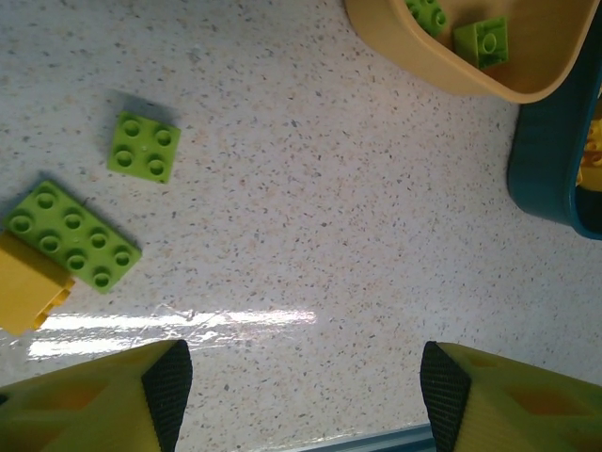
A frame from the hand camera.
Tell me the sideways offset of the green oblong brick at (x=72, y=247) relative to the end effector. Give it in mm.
Left: 127 mm.

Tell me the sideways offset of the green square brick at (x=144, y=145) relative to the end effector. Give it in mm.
Left: 86 mm.

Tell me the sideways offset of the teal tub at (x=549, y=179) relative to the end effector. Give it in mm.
Right: 190 mm.

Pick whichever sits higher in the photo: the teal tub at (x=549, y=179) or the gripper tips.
The teal tub at (x=549, y=179).

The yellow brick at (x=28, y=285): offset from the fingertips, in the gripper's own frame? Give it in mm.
Left: 134 mm / down: 32 mm / forward: 73 mm.

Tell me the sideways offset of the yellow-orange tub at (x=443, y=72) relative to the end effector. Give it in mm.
Right: 85 mm.

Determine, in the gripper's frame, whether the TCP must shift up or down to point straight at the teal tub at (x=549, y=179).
Down.

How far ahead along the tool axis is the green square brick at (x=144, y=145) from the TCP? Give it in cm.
12.2 cm.

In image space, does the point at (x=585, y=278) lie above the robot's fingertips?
Yes.

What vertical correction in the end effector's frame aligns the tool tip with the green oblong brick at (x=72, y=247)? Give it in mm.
Down: 27 mm.

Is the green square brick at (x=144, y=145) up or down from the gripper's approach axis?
Up.

